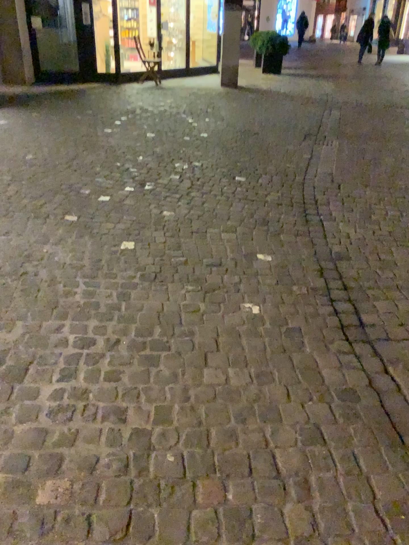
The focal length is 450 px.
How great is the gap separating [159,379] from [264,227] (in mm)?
1707

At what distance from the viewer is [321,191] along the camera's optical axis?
3994mm

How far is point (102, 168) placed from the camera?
13.7 ft

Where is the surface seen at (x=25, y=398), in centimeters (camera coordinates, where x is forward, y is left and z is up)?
(167, 66, -49)

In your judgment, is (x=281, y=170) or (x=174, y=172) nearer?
(x=174, y=172)

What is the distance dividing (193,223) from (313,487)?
82.4 inches

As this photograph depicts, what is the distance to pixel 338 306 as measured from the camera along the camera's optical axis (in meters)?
2.37

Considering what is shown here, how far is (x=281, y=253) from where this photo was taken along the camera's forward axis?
9.46 feet

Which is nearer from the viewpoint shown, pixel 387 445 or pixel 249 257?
pixel 387 445

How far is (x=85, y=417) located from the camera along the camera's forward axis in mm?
1611

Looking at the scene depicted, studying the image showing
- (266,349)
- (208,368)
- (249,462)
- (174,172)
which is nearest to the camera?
(249,462)

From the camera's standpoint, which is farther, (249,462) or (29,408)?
(29,408)

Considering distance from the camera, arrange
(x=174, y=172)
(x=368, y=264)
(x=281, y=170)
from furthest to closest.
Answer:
(x=281, y=170)
(x=174, y=172)
(x=368, y=264)

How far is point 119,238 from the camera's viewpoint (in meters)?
2.91

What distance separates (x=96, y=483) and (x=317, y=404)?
86cm

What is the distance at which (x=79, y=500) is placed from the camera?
134 centimetres

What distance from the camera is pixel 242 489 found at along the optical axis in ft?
4.61

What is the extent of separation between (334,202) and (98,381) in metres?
2.69

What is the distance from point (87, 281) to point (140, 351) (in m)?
0.65

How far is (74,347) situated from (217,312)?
709 mm

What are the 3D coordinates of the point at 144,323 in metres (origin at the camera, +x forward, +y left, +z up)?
(2.13, 0.28, -0.27)

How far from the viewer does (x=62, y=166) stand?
13.6 feet

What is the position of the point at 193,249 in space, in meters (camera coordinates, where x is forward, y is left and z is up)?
(2.86, 0.06, 0.11)
